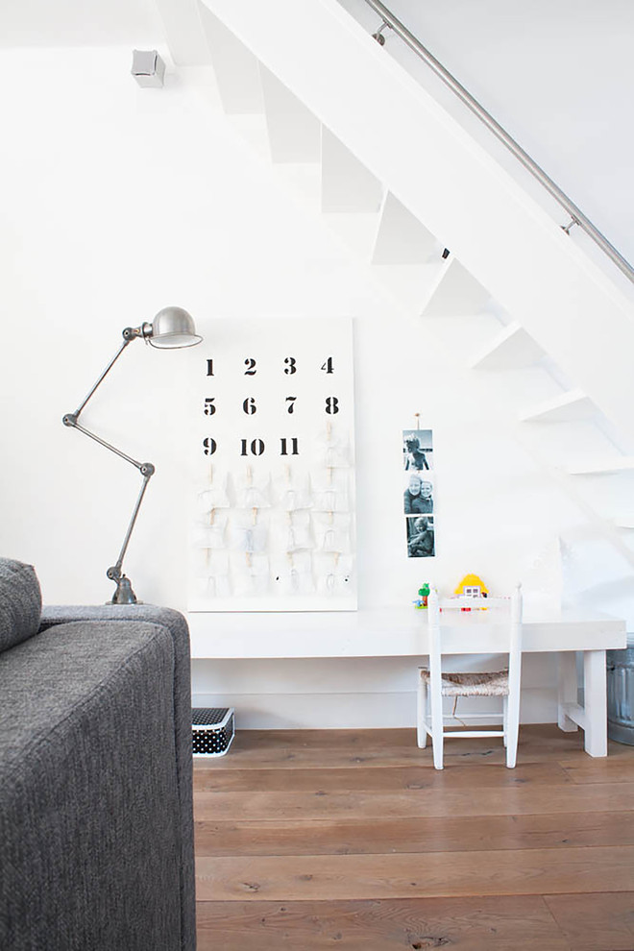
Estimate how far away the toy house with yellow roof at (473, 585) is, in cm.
309.4
